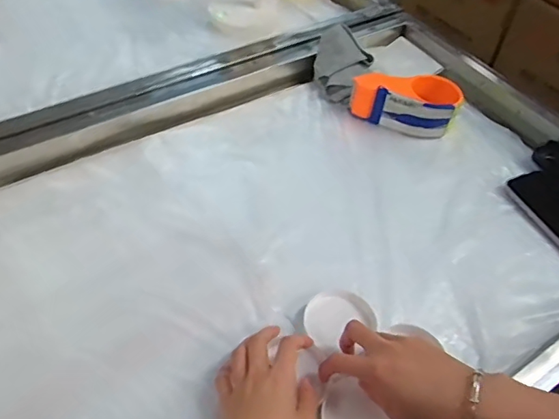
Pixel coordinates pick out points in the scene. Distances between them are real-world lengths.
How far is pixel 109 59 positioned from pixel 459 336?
0.688 metres

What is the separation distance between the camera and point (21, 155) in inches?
25.81

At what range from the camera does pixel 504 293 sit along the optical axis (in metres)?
0.597

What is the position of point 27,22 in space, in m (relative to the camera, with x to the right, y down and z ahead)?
(-0.451, -0.335, 0.920)

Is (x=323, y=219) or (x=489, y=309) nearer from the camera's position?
(x=489, y=309)

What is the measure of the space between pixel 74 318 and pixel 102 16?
0.627 meters

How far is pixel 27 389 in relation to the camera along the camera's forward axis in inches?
19.45

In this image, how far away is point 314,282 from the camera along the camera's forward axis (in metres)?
0.589

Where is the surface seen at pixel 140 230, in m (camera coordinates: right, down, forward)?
(-0.167, 0.025, 0.613)

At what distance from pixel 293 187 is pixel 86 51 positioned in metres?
0.465

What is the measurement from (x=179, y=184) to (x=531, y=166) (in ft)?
1.645

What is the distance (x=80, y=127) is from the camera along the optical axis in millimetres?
677

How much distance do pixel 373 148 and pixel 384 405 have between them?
383mm

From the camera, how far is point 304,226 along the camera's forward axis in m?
0.637

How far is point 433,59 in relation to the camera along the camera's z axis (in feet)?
2.974

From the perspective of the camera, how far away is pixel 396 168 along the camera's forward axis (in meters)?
0.712

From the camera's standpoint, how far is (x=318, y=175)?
0.687 m

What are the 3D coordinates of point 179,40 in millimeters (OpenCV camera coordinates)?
(-177, -298, 902)

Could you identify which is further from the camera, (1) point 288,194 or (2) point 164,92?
(2) point 164,92

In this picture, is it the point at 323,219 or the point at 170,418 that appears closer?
the point at 170,418

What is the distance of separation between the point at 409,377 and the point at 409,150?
40.0 centimetres

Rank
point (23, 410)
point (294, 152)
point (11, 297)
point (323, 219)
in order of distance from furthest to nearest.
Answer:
1. point (294, 152)
2. point (323, 219)
3. point (11, 297)
4. point (23, 410)

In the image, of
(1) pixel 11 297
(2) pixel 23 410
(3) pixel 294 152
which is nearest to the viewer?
(2) pixel 23 410
